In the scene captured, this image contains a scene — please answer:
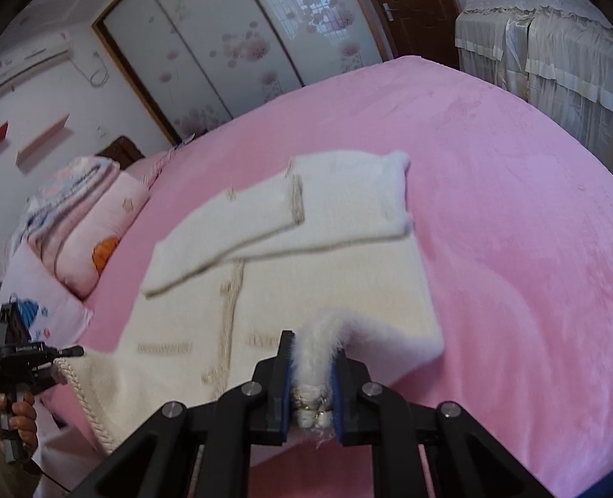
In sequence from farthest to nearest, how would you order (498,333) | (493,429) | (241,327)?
(241,327), (498,333), (493,429)

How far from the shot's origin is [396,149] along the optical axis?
1.496 ft

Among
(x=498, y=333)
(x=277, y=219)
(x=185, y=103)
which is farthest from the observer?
(x=185, y=103)

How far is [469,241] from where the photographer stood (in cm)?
26.7

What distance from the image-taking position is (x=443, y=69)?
2.493 feet

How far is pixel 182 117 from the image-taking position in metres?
2.152

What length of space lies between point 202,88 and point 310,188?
2.235 m

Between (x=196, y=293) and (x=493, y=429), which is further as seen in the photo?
(x=196, y=293)

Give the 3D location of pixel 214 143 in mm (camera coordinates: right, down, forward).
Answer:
(-487, -572, 1246)

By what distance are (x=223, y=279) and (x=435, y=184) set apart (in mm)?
360

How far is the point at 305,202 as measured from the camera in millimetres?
439

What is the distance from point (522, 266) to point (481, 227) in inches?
2.88

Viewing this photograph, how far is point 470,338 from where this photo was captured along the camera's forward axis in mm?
201

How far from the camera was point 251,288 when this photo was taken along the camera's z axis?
14.02 inches

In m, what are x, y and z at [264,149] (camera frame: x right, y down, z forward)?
(-0.132, -0.317, 0.771)

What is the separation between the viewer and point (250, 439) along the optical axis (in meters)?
0.057

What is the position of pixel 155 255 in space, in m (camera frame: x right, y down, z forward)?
(-0.379, 0.010, 0.576)

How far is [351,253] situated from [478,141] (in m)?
0.336

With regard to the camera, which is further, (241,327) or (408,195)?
(408,195)

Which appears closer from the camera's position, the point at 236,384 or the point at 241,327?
the point at 236,384

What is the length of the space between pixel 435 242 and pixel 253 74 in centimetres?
225.5

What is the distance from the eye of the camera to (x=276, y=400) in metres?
0.068

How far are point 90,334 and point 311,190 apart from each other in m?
0.730
